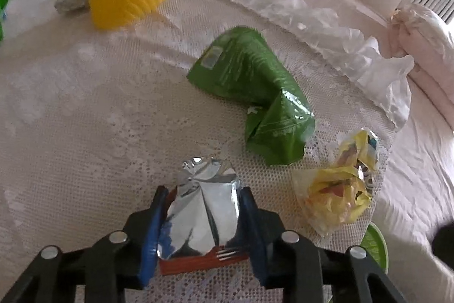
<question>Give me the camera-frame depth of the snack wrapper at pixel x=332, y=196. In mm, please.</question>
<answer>Depth: 121 mm.</answer>
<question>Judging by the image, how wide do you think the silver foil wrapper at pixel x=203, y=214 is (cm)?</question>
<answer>That'd be about 3.3 cm.</answer>
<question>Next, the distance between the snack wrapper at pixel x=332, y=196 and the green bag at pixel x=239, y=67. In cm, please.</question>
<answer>My estimate is 10.5 cm.</answer>
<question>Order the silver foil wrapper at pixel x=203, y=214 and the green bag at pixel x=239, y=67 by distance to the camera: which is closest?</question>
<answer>The silver foil wrapper, by the look of it.</answer>
